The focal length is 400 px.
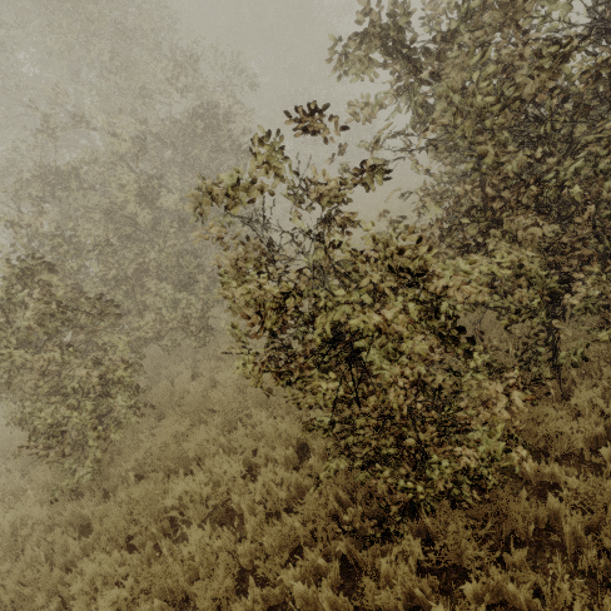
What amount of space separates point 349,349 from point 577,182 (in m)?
3.26

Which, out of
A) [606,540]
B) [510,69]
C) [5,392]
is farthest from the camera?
[5,392]

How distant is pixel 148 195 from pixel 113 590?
6893 millimetres

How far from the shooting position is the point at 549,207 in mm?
4371

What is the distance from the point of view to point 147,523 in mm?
4769

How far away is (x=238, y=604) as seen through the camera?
3.59 meters

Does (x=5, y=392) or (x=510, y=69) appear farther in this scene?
(x=5, y=392)

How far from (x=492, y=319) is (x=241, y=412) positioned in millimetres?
4685

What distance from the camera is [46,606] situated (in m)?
4.47

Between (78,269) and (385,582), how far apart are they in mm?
6625

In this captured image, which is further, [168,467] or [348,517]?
[168,467]

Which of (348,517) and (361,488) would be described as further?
(361,488)

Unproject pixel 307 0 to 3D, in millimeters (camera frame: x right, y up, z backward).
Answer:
(-18, 15691, -20838)

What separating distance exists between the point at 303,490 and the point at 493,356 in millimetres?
2881

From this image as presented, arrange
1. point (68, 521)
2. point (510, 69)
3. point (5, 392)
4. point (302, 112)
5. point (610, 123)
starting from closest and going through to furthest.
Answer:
point (302, 112), point (510, 69), point (610, 123), point (68, 521), point (5, 392)

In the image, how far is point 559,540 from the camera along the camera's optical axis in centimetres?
394

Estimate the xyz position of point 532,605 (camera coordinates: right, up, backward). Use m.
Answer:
(1.84, -2.47, -3.46)

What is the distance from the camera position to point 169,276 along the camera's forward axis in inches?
336

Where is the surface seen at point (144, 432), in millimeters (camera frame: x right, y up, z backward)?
(-3020, -2370, -7192)

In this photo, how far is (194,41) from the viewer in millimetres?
11372

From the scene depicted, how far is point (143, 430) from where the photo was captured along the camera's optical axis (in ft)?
23.4

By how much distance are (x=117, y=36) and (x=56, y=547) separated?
9817 mm

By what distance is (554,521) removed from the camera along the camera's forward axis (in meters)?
4.04
